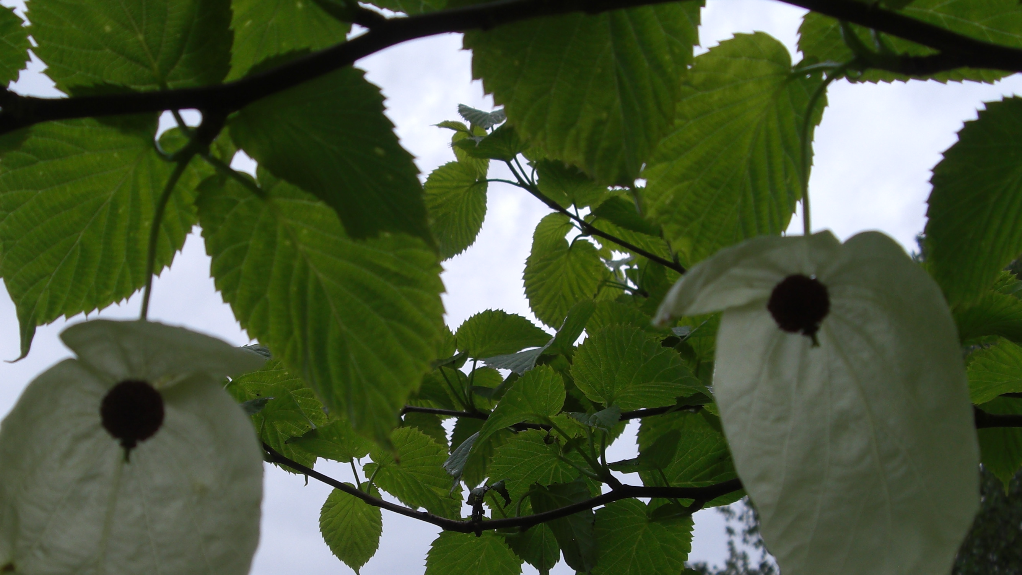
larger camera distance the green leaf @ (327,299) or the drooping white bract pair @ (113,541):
The green leaf
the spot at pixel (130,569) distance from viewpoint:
0.292 m
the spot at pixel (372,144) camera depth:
0.325 m
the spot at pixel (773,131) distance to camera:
0.401 m
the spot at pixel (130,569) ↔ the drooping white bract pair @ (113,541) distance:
0.010 m
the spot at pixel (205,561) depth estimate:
0.286 m
